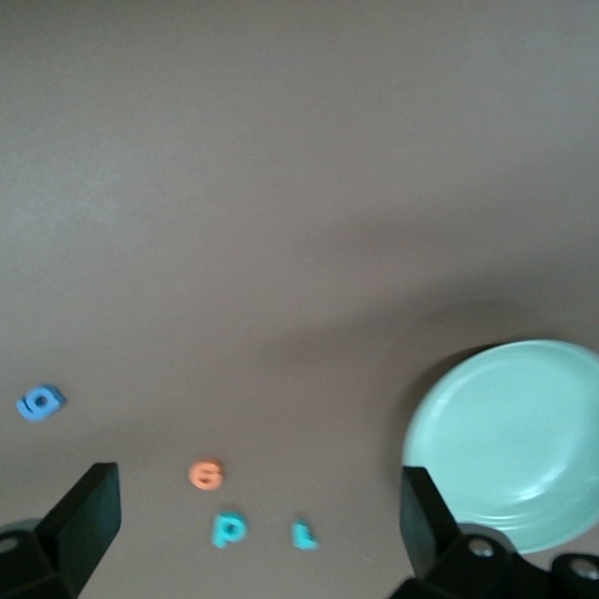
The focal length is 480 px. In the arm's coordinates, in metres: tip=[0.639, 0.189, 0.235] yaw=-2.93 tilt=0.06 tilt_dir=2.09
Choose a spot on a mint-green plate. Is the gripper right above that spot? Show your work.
Mint-green plate: at (527, 436)
Going straight down, the gripper lands at: (274, 323)
Gap right in the picture ≈ 0.220 m
Gap up in the picture ≈ -0.106 m
Picture right, in the arm's axes = (cos(yaw), sin(yaw)) = (cos(-2.93), sin(-2.93)) = (-0.978, -0.210)
Picture up, in the arm's axes = (-sin(yaw), cos(yaw)) = (0.210, -0.978)
Move = gap right * picture right + gap up * picture up = 0.220 * (-0.978, -0.210) + (-0.106) * (0.210, -0.978) = (-0.237, 0.057) m
New position = tip + move = (0.639, 0.189) + (-0.237, 0.057) = (0.402, 0.246) m
Length of the move = sqrt((-0.237)^2 + 0.057^2) = 0.244 m
Lined up (within 0.02 m)? 0.244 >= 0.02, so no
